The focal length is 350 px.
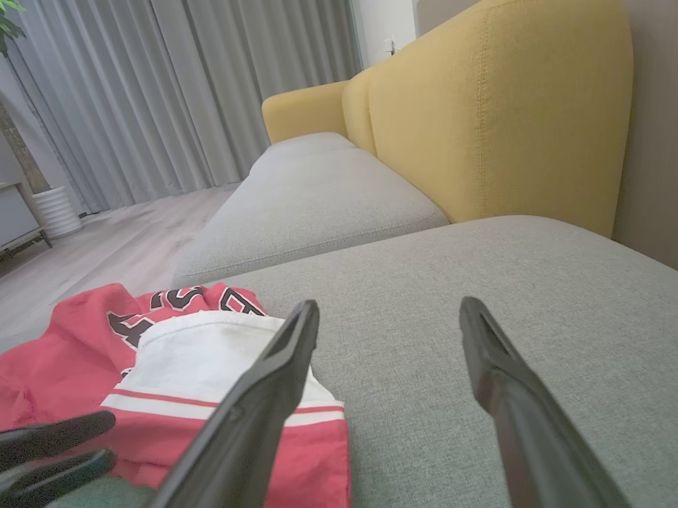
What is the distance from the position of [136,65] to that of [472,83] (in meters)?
3.66

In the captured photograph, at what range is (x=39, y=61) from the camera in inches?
128.22

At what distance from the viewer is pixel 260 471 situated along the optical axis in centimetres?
6.7

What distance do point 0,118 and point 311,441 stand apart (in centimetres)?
378.3

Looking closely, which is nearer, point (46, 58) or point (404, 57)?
point (404, 57)

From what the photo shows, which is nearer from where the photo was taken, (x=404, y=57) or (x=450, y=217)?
(x=450, y=217)

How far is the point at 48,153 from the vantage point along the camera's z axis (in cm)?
338.7

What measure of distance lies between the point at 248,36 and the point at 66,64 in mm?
1556

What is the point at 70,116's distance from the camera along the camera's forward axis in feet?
11.26

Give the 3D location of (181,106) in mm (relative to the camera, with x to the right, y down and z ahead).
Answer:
(-1431, -1357, 3497)

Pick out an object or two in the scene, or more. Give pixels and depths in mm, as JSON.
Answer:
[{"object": "grey curtains", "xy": [164, 91], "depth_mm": 3436}]

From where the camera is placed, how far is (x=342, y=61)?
3.46 metres

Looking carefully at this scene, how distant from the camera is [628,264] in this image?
314mm

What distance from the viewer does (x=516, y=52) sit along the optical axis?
521 millimetres

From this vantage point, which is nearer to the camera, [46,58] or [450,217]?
[450,217]

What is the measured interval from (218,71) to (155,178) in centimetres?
118.8

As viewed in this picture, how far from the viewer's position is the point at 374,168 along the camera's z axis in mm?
1059

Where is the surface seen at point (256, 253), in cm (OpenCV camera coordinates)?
(-14.9, 0.1, 66.7)
